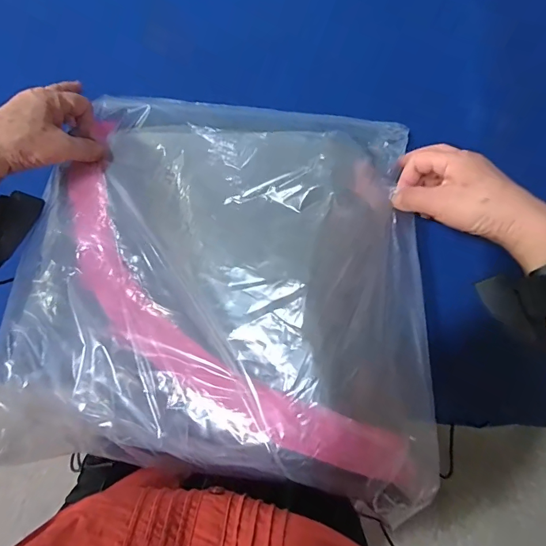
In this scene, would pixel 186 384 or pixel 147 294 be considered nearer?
pixel 186 384

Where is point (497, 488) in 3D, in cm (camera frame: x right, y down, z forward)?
(58.8, 56.3, 108.6)

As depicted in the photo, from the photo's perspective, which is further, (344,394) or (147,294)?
(147,294)

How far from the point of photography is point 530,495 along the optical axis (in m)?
1.057

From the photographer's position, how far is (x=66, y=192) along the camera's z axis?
0.414 m

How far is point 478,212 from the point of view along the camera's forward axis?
0.343 metres

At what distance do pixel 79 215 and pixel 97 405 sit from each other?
0.624 feet

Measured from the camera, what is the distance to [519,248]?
13.23 inches

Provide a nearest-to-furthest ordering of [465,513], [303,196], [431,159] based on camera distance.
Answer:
[303,196] < [431,159] < [465,513]

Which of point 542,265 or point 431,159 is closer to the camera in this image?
point 542,265

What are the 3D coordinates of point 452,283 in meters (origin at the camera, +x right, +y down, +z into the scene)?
(0.202, 0.011, 0.458)

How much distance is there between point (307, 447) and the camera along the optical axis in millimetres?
304

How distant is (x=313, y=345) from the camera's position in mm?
315

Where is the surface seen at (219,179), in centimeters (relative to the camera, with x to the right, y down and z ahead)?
(-5.0, -8.7, 36.6)

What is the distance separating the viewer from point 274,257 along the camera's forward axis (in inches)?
13.03

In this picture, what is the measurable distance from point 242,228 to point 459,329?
0.903 feet

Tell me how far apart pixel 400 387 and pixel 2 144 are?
1.328 feet

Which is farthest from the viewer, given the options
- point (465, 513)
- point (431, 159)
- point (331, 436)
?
point (465, 513)

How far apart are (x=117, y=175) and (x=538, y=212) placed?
401mm

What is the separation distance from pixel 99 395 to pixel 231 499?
0.137 m

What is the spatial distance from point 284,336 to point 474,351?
243 millimetres

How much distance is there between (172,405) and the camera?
0.329 metres

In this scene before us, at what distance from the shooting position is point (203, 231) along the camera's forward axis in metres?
0.355
